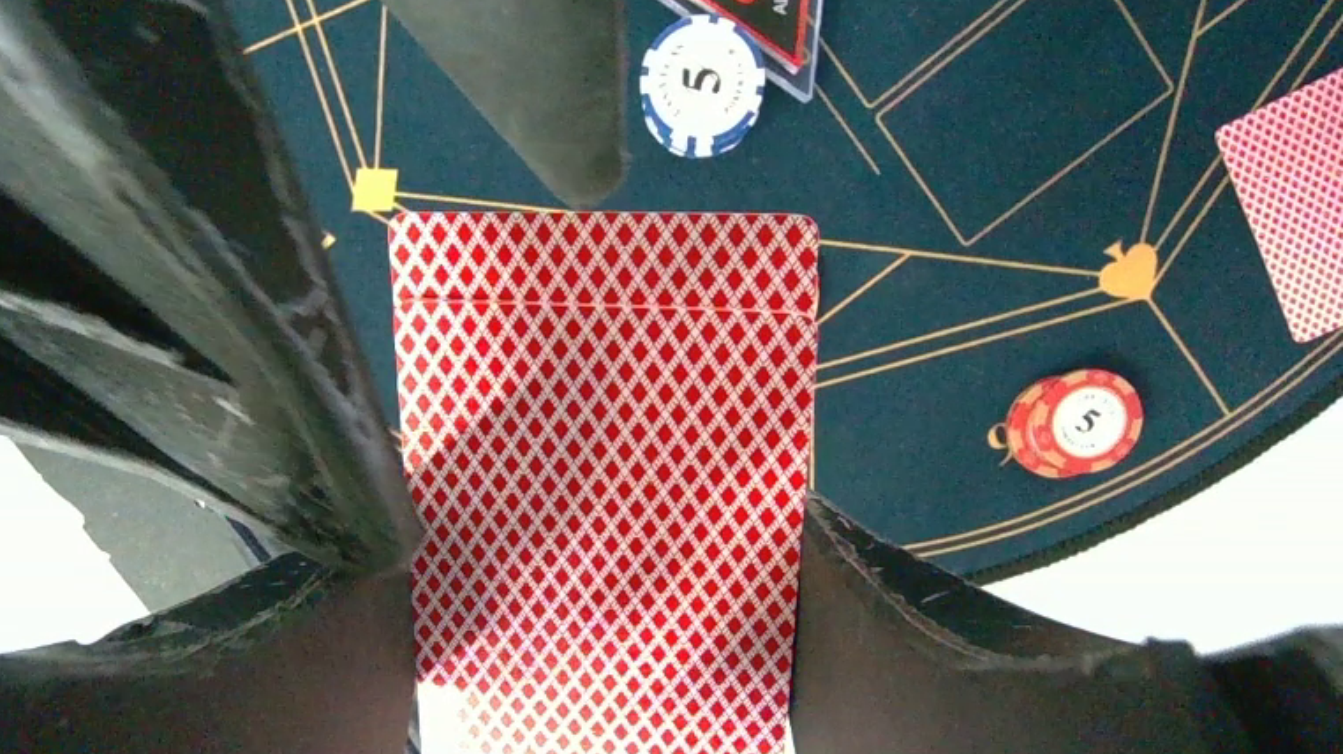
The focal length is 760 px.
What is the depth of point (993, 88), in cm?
27.2
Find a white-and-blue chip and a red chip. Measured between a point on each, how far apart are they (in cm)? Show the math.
White-and-blue chip: at (702, 85), depth ≈ 24.6 cm
Red chip: at (1074, 421), depth ≈ 28.6 cm
Difference in the image plane ≈ 18.4 cm
Depth difference = 28.6 - 24.6 = 4.0 cm
Straight-line distance = sqrt(difference in the image plane^2 + depth difference^2) = sqrt(18.4^2 + 4.0^2) = 18.8 cm
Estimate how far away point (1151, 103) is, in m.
0.271
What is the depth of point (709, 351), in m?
0.110
